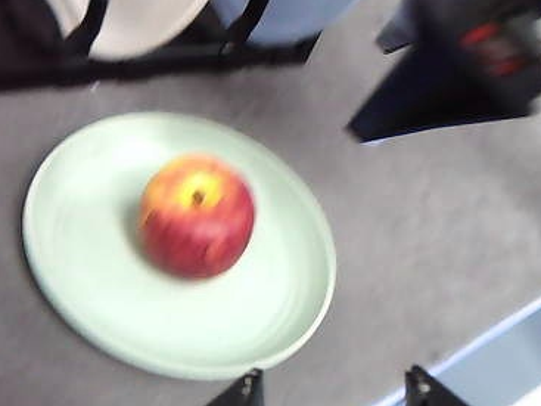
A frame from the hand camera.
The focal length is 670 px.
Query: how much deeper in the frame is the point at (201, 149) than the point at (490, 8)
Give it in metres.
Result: 0.211
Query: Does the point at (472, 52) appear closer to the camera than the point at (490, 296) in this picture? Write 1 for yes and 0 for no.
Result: 1
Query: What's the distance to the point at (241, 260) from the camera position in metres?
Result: 0.467
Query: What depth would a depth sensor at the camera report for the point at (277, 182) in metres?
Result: 0.508
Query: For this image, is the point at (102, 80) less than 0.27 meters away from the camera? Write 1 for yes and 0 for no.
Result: 0
